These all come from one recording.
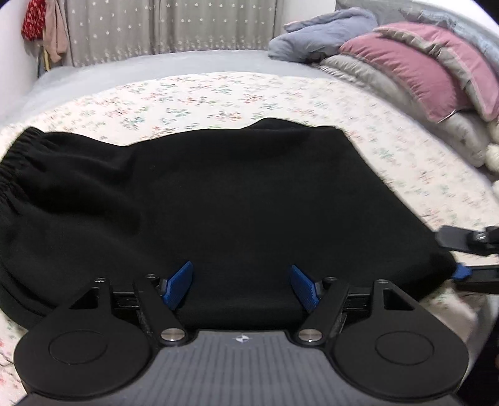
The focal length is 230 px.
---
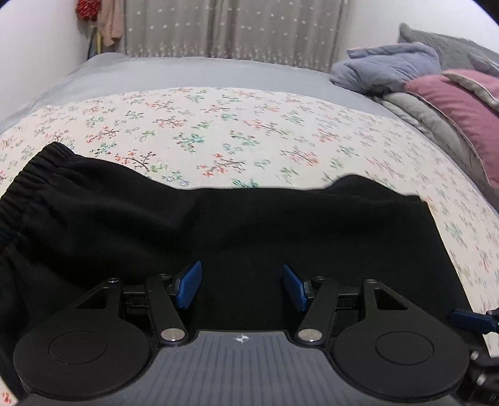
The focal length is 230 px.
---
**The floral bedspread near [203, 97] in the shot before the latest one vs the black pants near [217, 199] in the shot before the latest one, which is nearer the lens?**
The black pants.

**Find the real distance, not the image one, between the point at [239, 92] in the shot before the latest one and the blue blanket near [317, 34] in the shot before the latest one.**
~0.738 m.

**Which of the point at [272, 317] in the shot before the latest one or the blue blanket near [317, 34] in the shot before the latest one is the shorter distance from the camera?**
The point at [272, 317] in the shot before the latest one.

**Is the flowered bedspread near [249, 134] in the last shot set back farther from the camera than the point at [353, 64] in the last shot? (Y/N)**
N.

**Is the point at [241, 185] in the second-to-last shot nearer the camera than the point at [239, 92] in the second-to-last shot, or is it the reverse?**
The point at [241, 185] in the second-to-last shot.

